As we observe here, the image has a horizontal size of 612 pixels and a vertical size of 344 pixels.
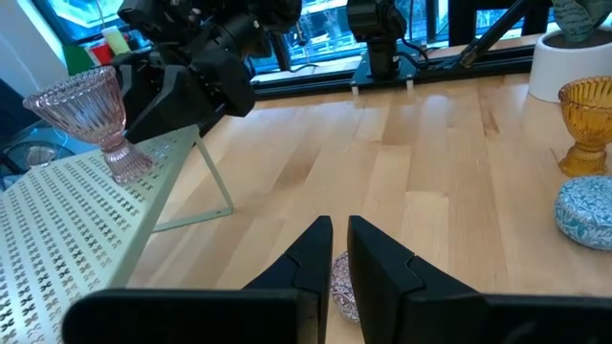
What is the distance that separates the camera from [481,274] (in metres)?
0.277

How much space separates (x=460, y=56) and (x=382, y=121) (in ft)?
0.665

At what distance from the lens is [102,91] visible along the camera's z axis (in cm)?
24.8

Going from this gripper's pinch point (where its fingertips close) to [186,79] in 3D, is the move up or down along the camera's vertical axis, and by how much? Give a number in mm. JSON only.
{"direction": "up", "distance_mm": 104}

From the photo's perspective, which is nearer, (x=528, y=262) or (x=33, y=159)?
(x=528, y=262)

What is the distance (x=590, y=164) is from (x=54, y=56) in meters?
4.857

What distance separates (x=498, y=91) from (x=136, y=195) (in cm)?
55.3

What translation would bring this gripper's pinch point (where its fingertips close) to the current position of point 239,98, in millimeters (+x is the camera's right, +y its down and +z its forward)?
(-74, -89, 175)

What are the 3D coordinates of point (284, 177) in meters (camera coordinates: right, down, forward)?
(-0.037, 0.003, 0.475)

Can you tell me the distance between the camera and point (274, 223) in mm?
399

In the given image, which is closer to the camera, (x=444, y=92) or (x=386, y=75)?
(x=444, y=92)

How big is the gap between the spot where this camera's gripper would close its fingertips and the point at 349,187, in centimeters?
31.1

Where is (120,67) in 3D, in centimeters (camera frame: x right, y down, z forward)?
(-19.8, -11.3, 32.2)

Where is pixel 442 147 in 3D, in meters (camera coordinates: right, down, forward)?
(0.187, -0.039, 0.434)

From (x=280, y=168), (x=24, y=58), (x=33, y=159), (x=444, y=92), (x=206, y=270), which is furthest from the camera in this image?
(x=24, y=58)

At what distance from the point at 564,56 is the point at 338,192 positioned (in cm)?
35.4

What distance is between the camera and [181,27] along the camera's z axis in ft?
0.929

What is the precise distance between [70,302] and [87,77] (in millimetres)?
180

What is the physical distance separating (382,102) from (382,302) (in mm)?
558

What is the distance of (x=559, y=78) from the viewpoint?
0.429 m

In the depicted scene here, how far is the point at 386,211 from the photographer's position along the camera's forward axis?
36.7 cm

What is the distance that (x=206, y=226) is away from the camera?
0.428 m

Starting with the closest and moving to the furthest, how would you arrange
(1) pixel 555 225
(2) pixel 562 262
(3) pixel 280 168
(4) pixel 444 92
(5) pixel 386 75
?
1. (2) pixel 562 262
2. (1) pixel 555 225
3. (3) pixel 280 168
4. (4) pixel 444 92
5. (5) pixel 386 75

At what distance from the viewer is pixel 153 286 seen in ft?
1.202

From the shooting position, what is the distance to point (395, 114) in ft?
1.772

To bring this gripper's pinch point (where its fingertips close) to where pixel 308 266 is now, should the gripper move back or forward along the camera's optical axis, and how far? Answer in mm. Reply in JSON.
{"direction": "back", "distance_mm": 41}

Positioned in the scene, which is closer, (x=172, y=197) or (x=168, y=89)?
(x=168, y=89)
